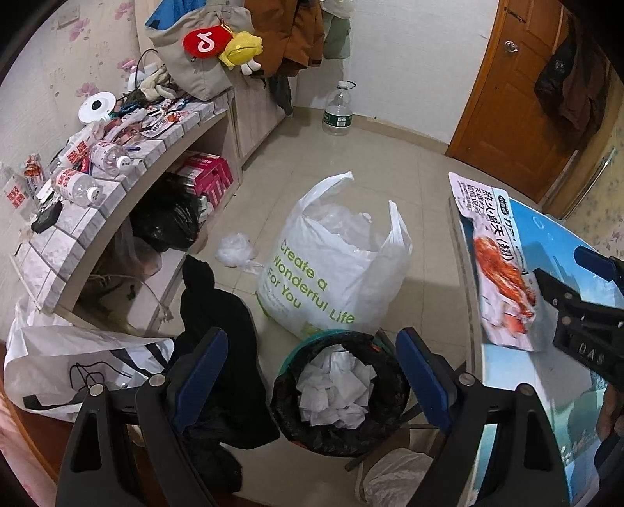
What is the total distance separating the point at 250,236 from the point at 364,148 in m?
0.801

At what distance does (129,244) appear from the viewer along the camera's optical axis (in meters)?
0.543

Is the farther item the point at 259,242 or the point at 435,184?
the point at 435,184

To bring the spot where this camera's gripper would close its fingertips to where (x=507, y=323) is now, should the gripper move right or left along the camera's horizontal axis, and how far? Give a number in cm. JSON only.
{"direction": "right", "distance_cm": 12.7}

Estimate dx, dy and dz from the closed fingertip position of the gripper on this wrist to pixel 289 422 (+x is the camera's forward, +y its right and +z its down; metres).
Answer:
(0.213, -0.037, 0.237)

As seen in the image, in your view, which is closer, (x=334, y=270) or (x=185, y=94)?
(x=334, y=270)

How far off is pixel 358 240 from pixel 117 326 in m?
0.762

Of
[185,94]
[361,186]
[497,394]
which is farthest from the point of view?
[361,186]

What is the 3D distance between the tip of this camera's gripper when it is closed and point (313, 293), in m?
0.357

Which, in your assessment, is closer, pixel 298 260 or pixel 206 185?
pixel 298 260

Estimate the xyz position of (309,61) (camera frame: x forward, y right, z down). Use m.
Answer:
(0.647, -0.007, -0.743)

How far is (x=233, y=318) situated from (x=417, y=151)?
1.321m

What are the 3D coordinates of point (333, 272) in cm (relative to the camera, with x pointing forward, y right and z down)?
(44.9, 4.3, 1.5)

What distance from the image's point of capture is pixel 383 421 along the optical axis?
0.367 meters

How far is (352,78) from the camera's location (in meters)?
1.029

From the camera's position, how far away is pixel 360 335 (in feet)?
1.370

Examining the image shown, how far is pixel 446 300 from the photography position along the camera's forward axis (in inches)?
28.91

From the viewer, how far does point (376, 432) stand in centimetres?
35.2

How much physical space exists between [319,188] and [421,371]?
18.08 inches

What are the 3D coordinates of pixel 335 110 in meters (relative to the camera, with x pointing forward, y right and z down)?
(1.113, 0.137, -0.837)

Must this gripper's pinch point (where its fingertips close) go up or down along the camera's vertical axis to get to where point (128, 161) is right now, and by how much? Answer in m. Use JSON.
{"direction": "up", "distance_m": 0.235}

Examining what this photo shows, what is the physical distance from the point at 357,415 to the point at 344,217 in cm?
41.9

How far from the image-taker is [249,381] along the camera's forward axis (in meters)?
0.524

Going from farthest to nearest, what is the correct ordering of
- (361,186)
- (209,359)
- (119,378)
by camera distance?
(361,186) → (119,378) → (209,359)

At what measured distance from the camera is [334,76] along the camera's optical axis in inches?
40.78

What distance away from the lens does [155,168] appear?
1.468ft

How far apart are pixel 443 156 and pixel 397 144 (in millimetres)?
321
